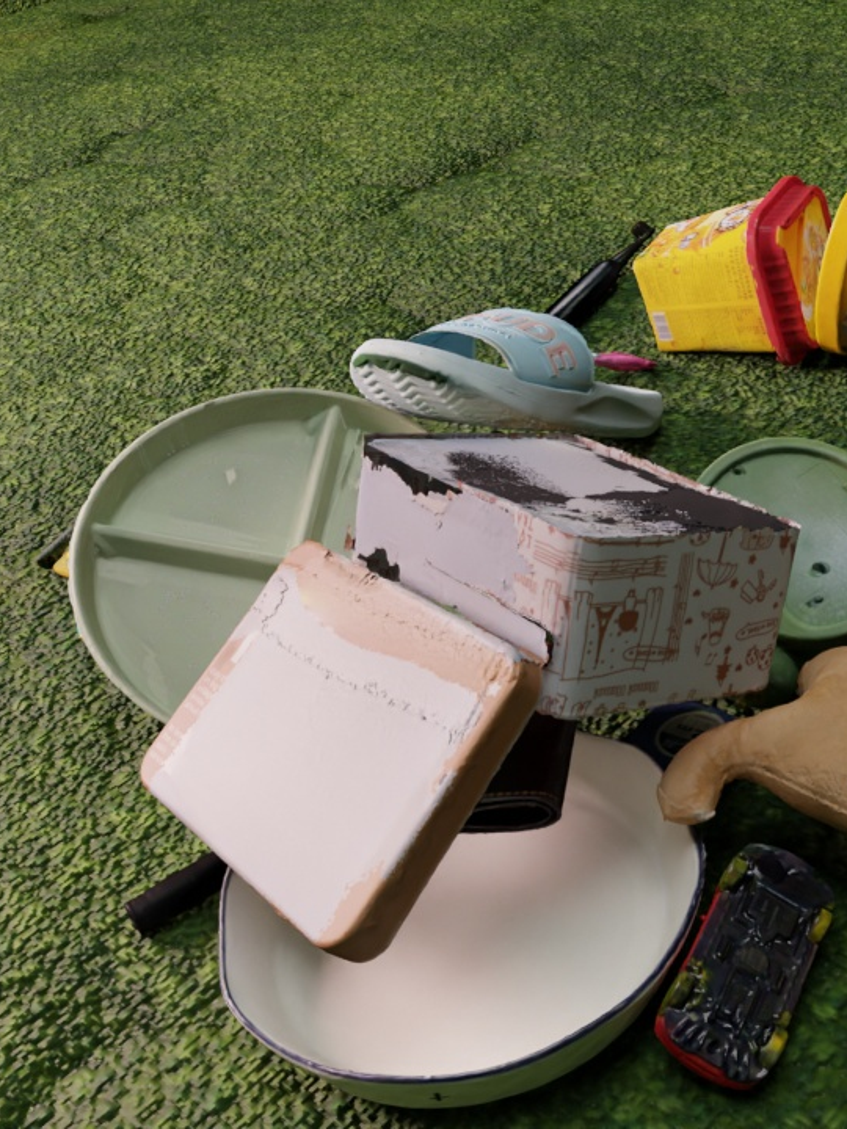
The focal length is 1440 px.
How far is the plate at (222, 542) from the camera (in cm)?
77.9
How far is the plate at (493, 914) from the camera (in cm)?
61.7
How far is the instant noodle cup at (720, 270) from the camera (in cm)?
105.1
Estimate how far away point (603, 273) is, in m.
1.16
